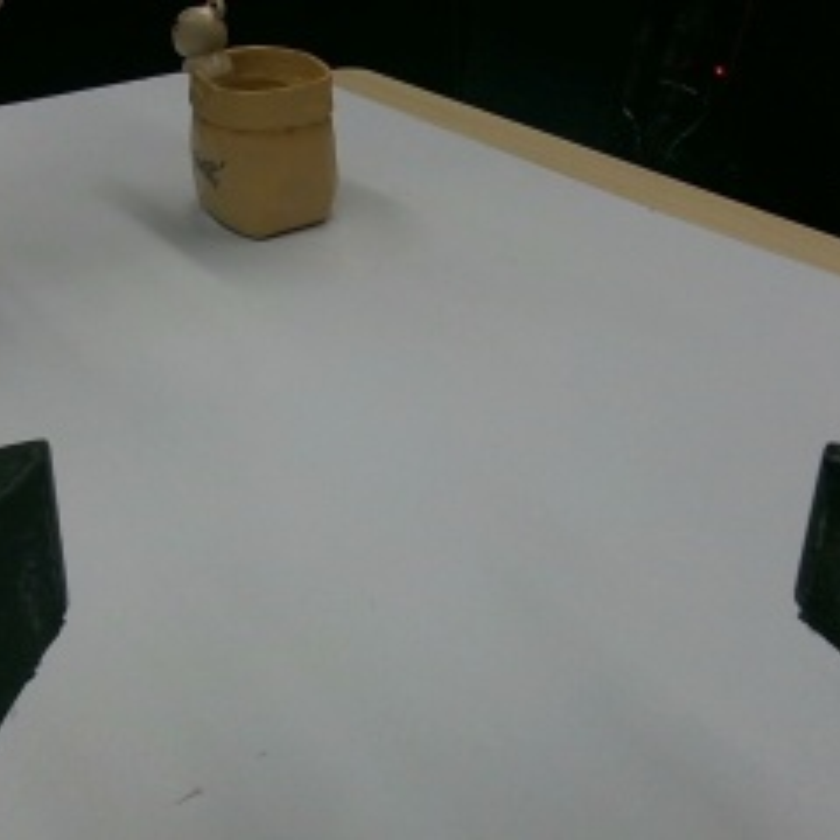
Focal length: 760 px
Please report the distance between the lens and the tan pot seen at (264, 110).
about 0.359 meters
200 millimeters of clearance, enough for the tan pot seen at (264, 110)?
yes
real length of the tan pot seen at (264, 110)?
about 0.103 meters
